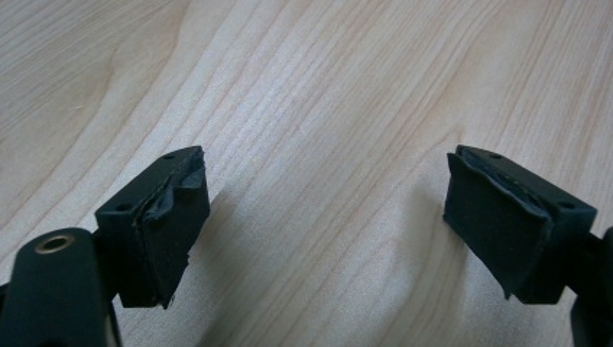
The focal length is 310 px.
In this photo, of the spot at pixel <538, 75> and the spot at pixel <211, 232>, the one closer to the camera is the spot at pixel <211, 232>.
In this photo, of the spot at pixel <204, 22> and the spot at pixel <398, 273>, the one closer to the camera is the spot at pixel <398, 273>.
In this photo, of the spot at pixel <477, 103> and the spot at pixel <473, 297>, the one closer to the camera is the spot at pixel <473, 297>.
The actual distance between the spot at pixel <398, 273> and the spot at pixel <204, 22> is close to 12.8 centimeters.
The camera sees the spot at pixel <114, 139> at a depth of 11.3 centimeters.
